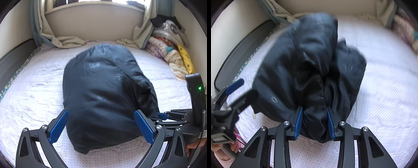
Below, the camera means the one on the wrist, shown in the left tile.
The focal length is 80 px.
- the white bed sheet located at (32, 90) distance to camera: 29.9 centimetres.
- the point at (142, 52) farther than the point at (63, 123) by: 57.1 centimetres.
- the large black jacket located at (103, 90) depth value: 15.7 centimetres.
- camera depth of the point at (64, 129): 19.6 centimetres.
- foreground pick, the point at (56, 62) vs the point at (73, 142): The point at (73, 142).
- closer one (the point at (46, 73), the point at (142, 130)): The point at (142, 130).
- true distance the white bed sheet located at (32, 90) to the large black jacket located at (103, 90): 38.5 centimetres.
- the point at (63, 123) distance from the point at (73, 142): 7.0 centimetres.
